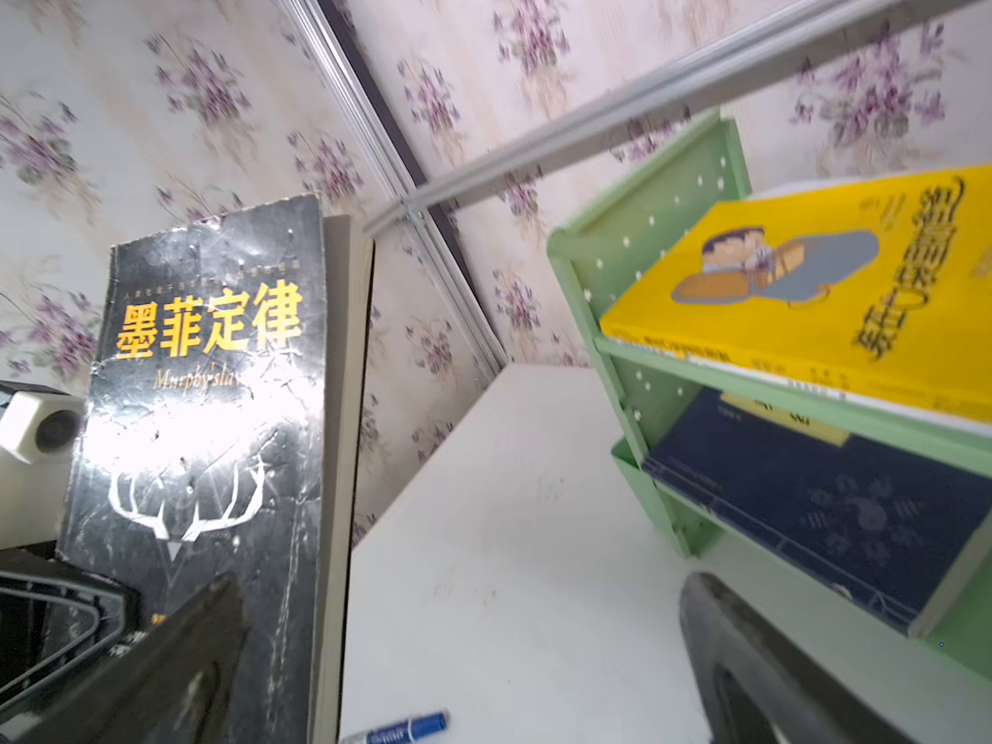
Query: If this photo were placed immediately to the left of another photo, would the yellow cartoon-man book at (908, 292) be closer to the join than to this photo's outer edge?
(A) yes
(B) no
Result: (A)
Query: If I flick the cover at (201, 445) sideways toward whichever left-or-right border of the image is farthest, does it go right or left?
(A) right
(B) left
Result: (A)
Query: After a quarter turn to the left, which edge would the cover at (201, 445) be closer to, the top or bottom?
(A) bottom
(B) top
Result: (A)
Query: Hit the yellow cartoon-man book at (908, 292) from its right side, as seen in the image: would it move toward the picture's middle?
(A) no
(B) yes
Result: (B)
